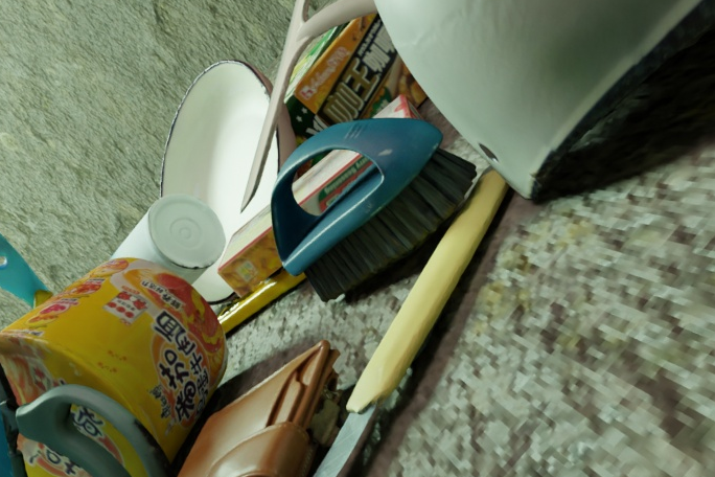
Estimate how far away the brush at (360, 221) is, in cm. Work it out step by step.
Edge pixels: (285, 269), (436, 127)
Real size across the view ≈ 10.2 cm
Size in pixels = sqrt((436 - 285)^2 + (269 - 127)^2) = 207 px
Focal length ≈ 960 px
Depth = focal length * real size / size in pixels = 960 * 10.2 / 207 = 47.3 cm
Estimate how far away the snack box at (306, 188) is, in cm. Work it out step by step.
Edge pixels: (404, 95), (229, 288)
Real size across the view ≈ 16.9 cm
Size in pixels = sqrt((404 - 229)^2 + (288 - 95)^2) = 261 px
Depth = focal length * real size / size in pixels = 960 * 16.9 / 261 = 62.2 cm
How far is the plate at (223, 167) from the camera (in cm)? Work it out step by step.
Edge pixels: (271, 84), (195, 285)
Real size across the view ≈ 17.0 cm
Size in pixels = sqrt((271 - 195)^2 + (285 - 84)^2) = 215 px
Depth = focal length * real size / size in pixels = 960 * 17.0 / 215 = 75.9 cm
